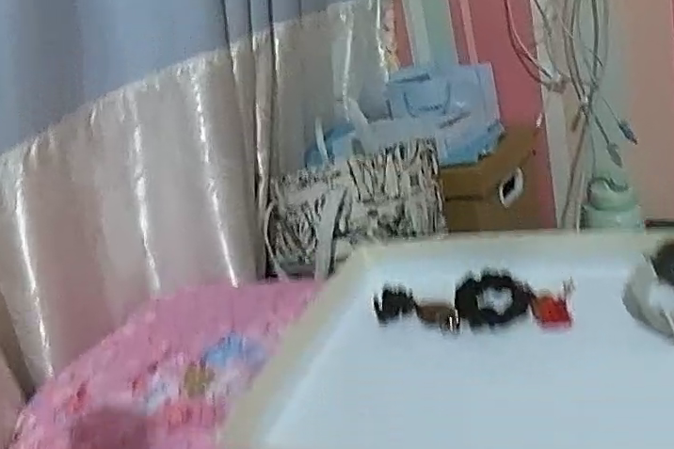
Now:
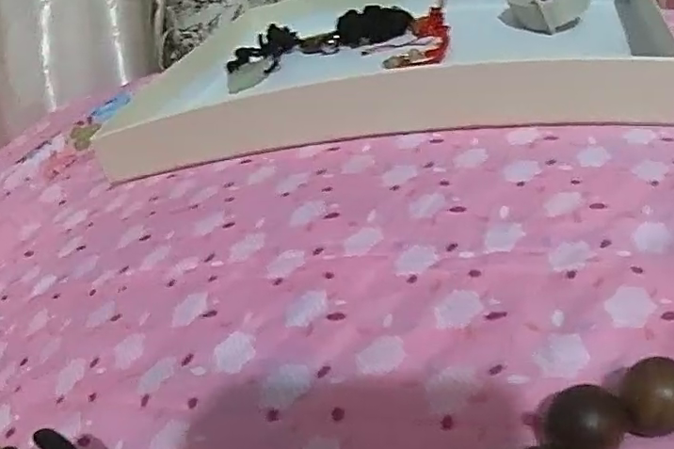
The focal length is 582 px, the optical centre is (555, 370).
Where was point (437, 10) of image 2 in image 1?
[560, 298]
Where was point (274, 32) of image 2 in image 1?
[389, 297]
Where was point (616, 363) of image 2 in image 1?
out of view
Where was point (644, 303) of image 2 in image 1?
out of view
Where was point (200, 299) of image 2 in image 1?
out of view
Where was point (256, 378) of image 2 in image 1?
out of view
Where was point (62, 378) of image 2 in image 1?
out of view
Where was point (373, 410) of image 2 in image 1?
out of view
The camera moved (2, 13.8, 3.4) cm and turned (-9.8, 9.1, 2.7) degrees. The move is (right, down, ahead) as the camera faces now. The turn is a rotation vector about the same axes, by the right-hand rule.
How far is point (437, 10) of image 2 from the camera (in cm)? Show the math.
In image 1: (560, 298)
Lens distortion: too large to triangulate
Depth ≈ 34.3 cm
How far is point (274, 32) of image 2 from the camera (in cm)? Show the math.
In image 1: (389, 297)
Lens distortion: too large to triangulate
Depth ≈ 34.7 cm
